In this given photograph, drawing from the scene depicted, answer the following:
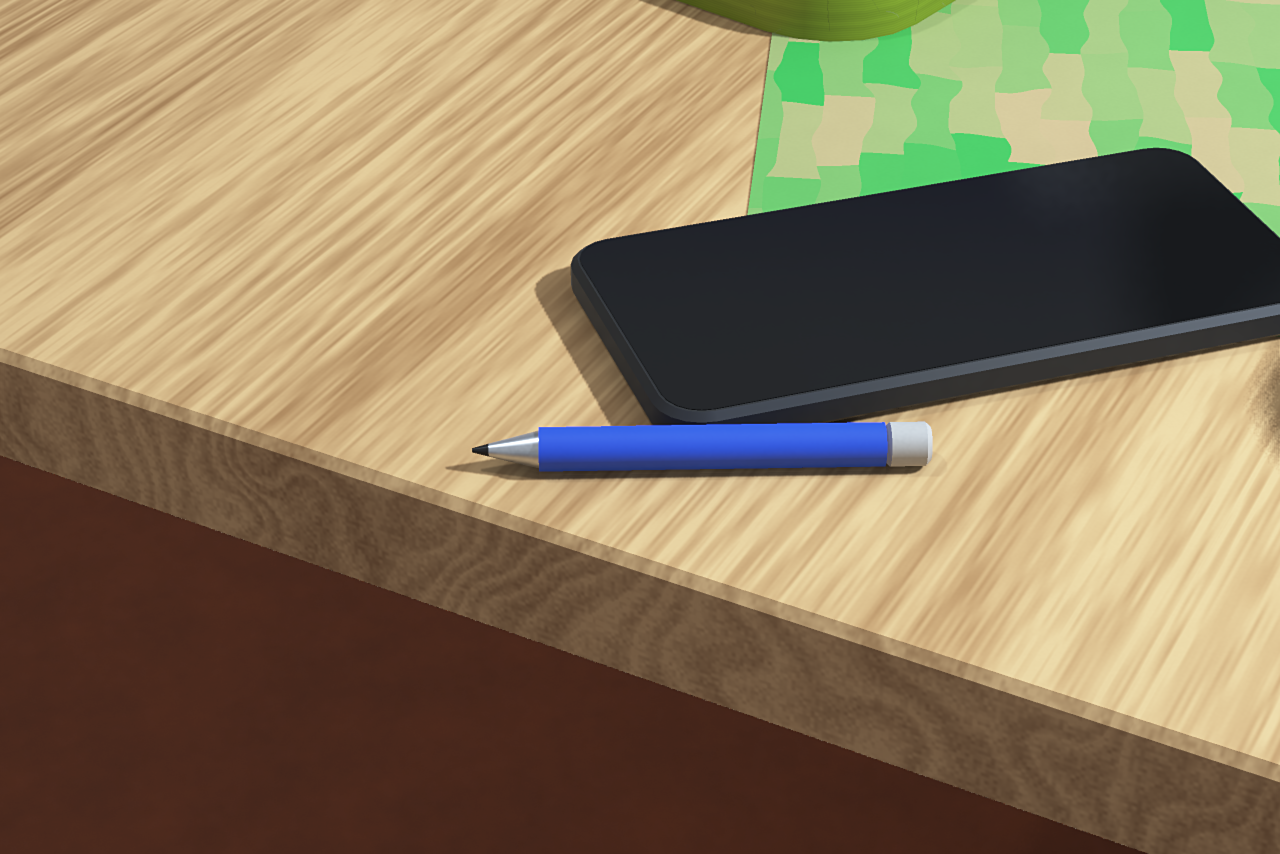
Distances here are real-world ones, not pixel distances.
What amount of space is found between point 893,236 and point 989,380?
53 mm

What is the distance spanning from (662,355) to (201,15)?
21.4 centimetres

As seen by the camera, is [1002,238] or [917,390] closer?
[917,390]

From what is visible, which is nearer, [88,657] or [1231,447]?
[1231,447]

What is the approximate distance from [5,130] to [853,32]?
21.4 centimetres

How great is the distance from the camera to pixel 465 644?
165.6 centimetres

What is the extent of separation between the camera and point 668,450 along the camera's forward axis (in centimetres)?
49.3

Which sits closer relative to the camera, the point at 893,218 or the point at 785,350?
the point at 785,350

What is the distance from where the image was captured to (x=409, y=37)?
25.87 inches

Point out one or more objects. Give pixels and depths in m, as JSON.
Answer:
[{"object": "pen", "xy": [717, 446], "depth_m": 0.494}]

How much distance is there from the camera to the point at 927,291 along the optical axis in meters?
0.538

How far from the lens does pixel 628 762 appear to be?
1.562 m

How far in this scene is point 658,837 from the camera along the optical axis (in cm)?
150.8

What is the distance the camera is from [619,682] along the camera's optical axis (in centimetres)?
162.5

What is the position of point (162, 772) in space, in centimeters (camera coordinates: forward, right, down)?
(155.4, -29.2, 21.1)

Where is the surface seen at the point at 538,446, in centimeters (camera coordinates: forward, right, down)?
(49.3, -2.0, 0.4)

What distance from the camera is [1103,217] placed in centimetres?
56.4

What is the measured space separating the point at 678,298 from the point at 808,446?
57 mm
